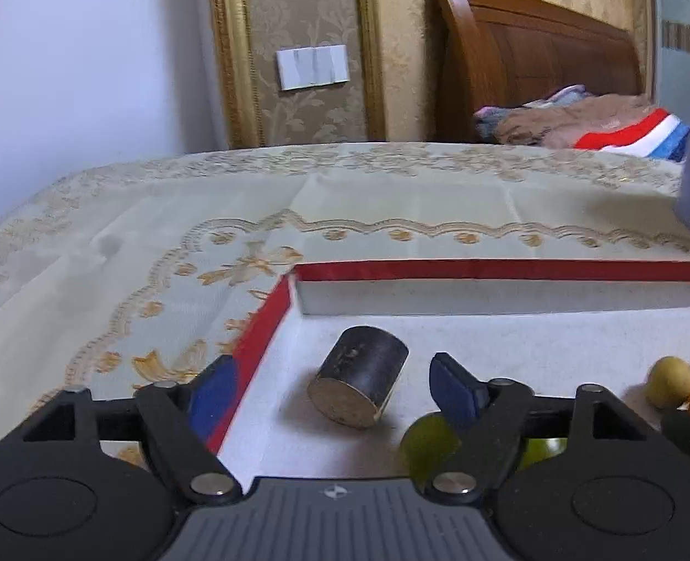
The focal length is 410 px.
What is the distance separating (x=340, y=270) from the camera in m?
0.227

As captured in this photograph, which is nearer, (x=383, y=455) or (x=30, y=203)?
(x=383, y=455)

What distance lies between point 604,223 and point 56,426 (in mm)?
404

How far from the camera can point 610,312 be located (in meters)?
0.219

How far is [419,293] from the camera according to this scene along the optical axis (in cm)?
23.0

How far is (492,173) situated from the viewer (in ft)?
1.431

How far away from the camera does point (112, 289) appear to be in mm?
287

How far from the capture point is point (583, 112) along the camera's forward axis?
1079 mm

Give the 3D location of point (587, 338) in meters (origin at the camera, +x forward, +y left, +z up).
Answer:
(0.205, -0.139, -0.034)

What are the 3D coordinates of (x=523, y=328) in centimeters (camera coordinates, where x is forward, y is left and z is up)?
(21.9, -10.2, -2.8)

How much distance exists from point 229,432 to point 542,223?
0.301m

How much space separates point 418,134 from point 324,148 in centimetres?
68.0

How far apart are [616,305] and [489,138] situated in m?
0.908

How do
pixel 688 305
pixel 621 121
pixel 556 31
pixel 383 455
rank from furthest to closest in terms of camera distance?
1. pixel 556 31
2. pixel 621 121
3. pixel 688 305
4. pixel 383 455

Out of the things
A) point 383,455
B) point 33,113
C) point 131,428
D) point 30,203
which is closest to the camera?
point 131,428

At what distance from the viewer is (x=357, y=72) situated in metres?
0.910

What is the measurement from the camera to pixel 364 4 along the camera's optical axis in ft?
2.715

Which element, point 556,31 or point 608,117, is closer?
point 608,117

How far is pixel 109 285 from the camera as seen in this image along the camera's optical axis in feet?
0.956

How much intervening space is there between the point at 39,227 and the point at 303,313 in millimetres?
408

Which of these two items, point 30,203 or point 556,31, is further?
point 556,31

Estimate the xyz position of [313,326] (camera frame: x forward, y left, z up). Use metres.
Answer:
(0.235, 0.018, -0.026)

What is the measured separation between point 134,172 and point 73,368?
16.88 inches
